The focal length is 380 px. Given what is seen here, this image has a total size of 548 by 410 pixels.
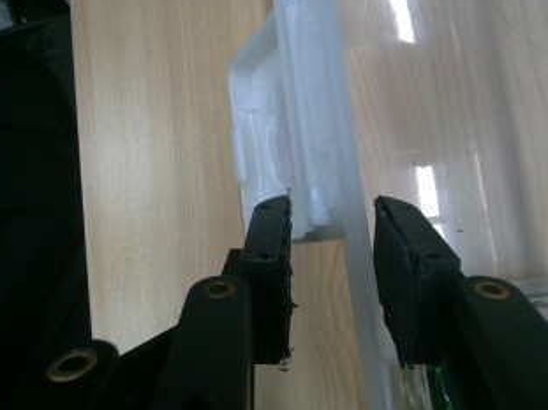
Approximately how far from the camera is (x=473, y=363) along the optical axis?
0.060m

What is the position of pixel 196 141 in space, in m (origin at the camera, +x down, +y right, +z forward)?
(-0.032, -0.039, 0.196)

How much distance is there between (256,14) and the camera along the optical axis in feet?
0.645

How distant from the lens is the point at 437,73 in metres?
0.177

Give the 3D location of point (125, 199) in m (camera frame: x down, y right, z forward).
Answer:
(-0.003, -0.075, 0.199)

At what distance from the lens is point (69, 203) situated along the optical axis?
25.7cm

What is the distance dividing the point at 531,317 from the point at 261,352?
5.0cm

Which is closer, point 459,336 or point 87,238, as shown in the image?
point 459,336

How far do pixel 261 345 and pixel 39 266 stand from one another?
219mm

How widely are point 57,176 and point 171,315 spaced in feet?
0.435

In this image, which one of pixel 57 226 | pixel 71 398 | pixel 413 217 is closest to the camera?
pixel 71 398

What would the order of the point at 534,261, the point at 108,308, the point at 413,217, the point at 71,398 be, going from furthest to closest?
1. the point at 108,308
2. the point at 534,261
3. the point at 413,217
4. the point at 71,398

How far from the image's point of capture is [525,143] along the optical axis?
16.8 cm

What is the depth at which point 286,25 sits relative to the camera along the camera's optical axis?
9.0 cm

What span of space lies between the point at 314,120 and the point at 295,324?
119 mm

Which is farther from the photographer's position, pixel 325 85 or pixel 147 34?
pixel 147 34

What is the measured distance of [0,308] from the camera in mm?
231

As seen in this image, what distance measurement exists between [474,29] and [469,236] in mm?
100

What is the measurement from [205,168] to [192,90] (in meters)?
0.041

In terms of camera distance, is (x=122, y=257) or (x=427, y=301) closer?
(x=427, y=301)

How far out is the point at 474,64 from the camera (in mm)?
175

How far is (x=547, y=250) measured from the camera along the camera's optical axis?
6.38 inches

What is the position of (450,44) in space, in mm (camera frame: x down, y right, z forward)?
(-77, 85, 177)
